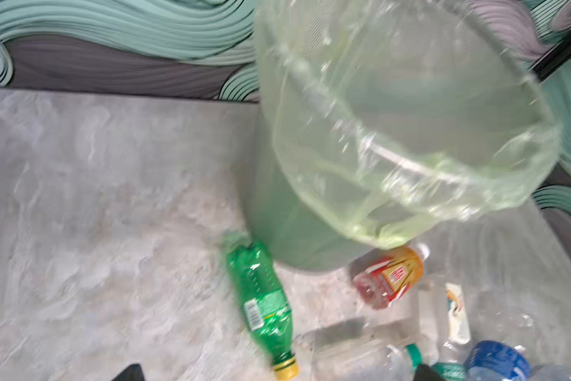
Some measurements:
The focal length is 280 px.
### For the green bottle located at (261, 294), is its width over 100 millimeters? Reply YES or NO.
NO

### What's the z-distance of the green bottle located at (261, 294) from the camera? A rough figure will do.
about 342 millimeters

